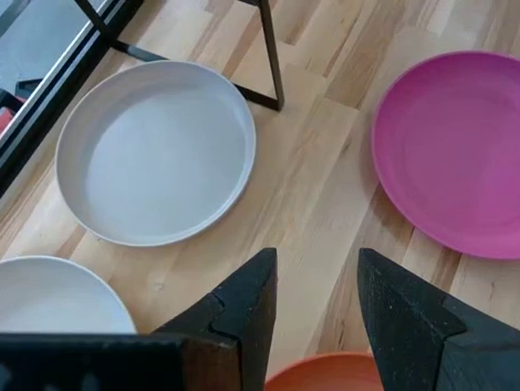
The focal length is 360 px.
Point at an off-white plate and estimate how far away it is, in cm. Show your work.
Position in the image: (156, 148)
Endpoints: (56, 153), (253, 153)
Apparent size = 253 - 56 = 197 px
Actual size ≈ 18.3 cm
Depth = focal length * actual size / apparent size = 360 * 18.3 / 197 = 33.4 cm
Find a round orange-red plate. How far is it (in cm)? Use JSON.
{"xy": [335, 376], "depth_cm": 26.9}
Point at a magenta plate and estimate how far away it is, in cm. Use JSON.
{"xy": [488, 145], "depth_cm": 33.2}
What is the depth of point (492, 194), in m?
0.318
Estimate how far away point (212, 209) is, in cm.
32.7
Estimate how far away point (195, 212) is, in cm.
32.7
